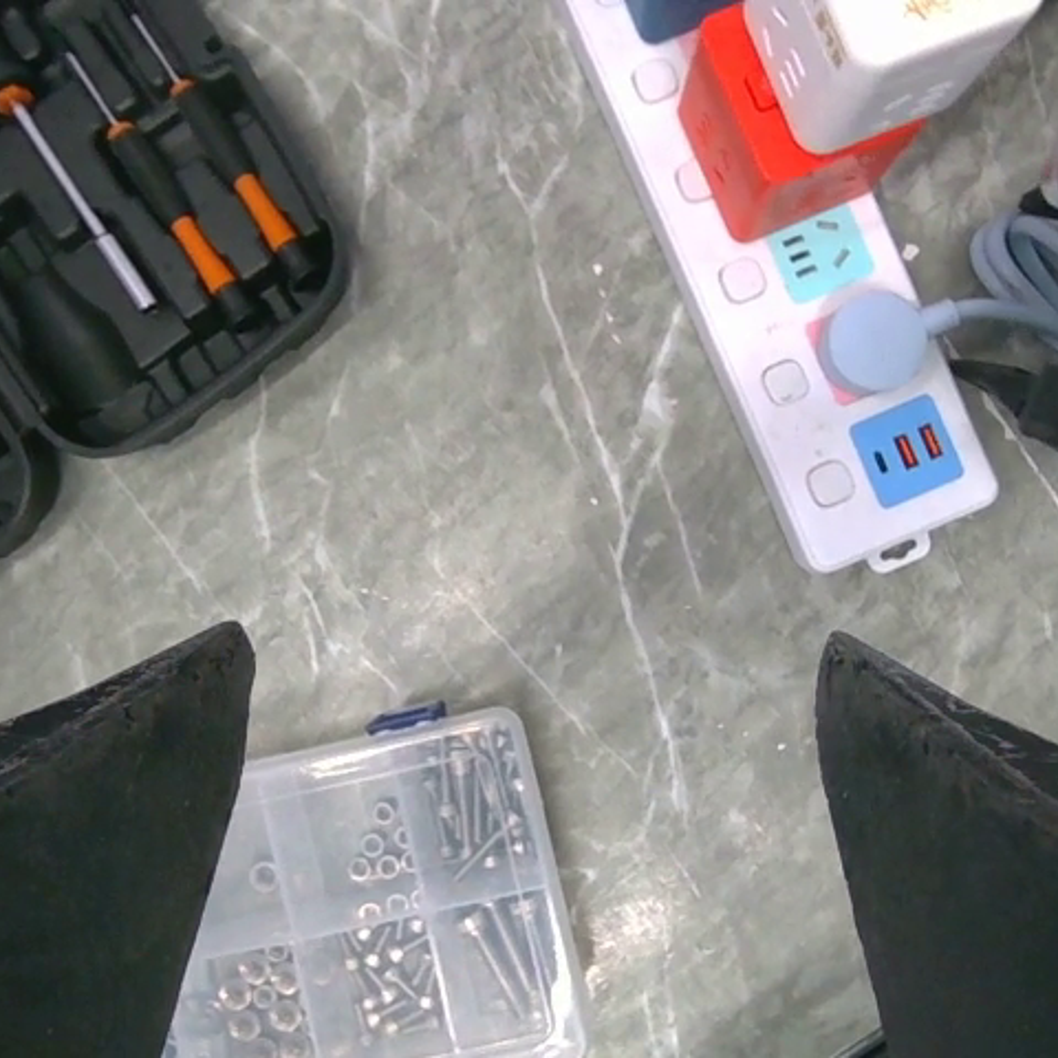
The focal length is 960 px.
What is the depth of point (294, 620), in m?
0.40
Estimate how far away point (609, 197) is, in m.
0.39
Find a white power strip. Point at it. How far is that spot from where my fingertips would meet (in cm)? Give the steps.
Where the fingertips would meet: pixel (531, 647), depth ≈ 14.9 cm
White power strip: pixel (873, 463), depth ≈ 35.8 cm
Forward = object depth − fingertip depth = 35.8 − 14.9 = 20.9 cm
Right of the fingertips ≈ 12.0 cm
Down from the fingertips ≈ -4.4 cm
Total distance = √(forward² + right² + down²) = √(20.9² + 12.0² + (-4.4)²) = 24.5 cm
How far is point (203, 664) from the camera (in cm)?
12.8
